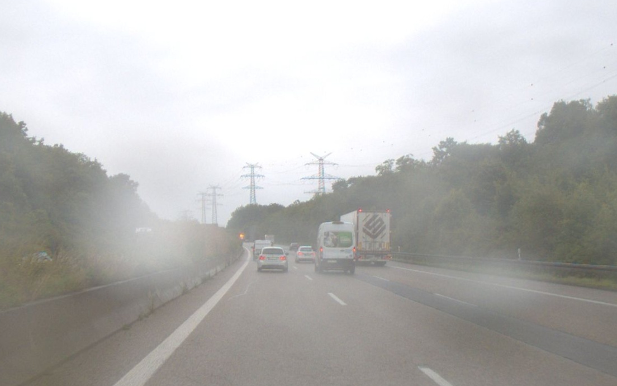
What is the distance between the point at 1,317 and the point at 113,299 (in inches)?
260

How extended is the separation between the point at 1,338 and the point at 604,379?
695 centimetres

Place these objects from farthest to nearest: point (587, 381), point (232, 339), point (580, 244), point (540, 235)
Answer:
point (540, 235) > point (580, 244) > point (232, 339) > point (587, 381)

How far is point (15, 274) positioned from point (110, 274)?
4.97 metres

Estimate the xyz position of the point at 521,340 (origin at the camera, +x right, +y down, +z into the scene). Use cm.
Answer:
(353, 233, 1491)

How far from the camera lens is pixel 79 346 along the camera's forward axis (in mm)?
12196

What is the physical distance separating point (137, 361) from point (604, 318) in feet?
38.5

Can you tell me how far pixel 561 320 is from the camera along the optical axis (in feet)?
61.6

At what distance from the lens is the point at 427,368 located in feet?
37.2

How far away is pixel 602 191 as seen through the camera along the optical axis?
182 ft

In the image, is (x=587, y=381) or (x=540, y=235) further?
(x=540, y=235)

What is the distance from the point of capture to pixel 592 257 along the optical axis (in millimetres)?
45937

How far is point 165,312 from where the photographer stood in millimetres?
19835

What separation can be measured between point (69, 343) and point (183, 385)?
9.21ft

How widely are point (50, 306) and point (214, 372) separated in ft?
7.84

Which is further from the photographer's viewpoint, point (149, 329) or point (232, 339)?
point (149, 329)

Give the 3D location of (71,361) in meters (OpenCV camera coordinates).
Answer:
(-3.05, 2.06, 11.51)

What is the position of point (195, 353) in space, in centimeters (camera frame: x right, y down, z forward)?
(-159, 215, 1254)

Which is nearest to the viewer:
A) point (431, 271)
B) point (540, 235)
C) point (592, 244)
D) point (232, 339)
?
point (232, 339)

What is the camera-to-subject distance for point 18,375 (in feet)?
30.8

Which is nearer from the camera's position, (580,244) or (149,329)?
(149,329)

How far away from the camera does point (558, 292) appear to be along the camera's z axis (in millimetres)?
29707

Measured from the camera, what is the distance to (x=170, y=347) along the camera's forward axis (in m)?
13.4
